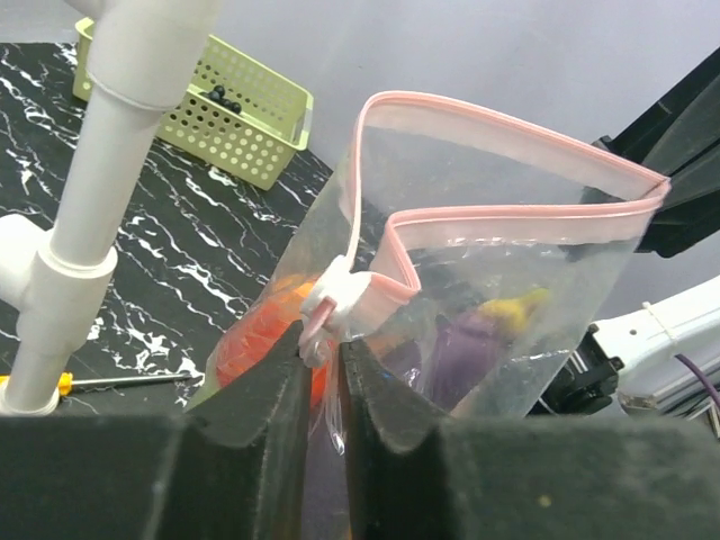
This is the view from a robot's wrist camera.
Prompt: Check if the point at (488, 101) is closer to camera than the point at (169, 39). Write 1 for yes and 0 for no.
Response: 0

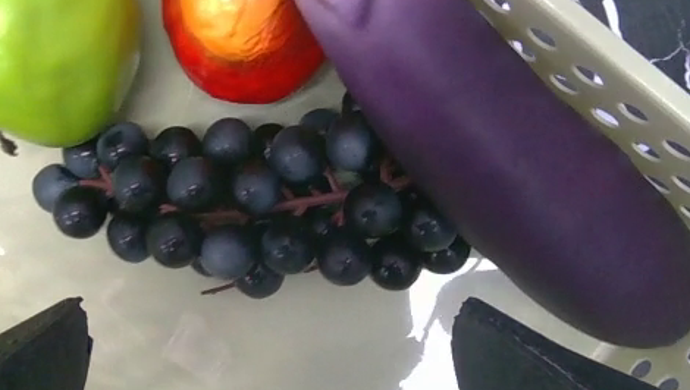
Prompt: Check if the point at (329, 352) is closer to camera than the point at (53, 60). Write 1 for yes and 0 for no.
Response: 0

